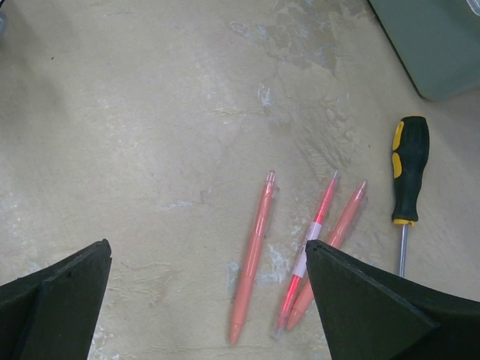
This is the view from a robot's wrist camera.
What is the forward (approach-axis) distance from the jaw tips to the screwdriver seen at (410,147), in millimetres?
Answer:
140 mm
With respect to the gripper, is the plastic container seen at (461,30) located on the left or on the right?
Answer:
Right
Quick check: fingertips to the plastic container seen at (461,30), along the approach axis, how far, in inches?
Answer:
7.0 in
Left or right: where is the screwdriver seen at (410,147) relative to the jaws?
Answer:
Right
